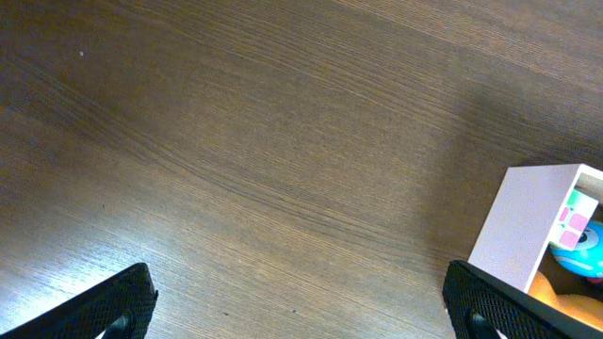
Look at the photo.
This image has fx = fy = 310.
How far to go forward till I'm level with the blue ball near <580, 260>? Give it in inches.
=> 6.5 inches
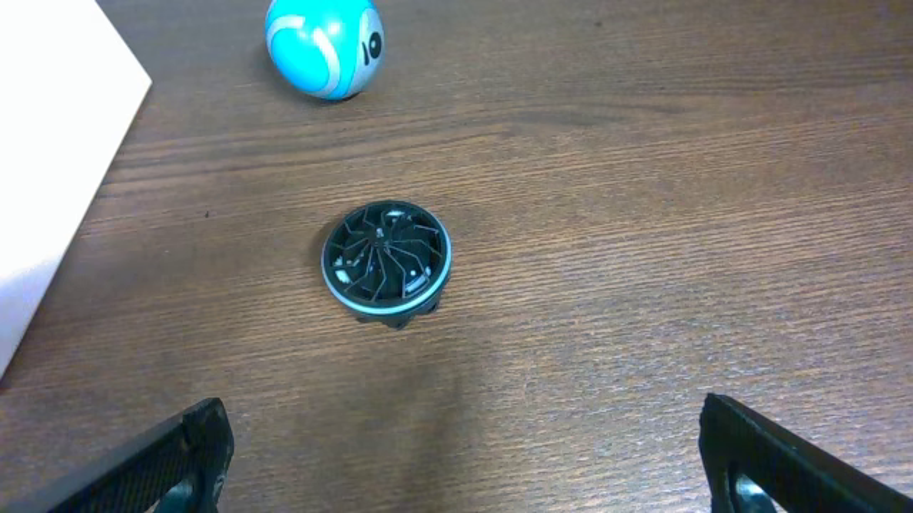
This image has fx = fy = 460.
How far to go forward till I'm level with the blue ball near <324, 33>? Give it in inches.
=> 6.7 inches
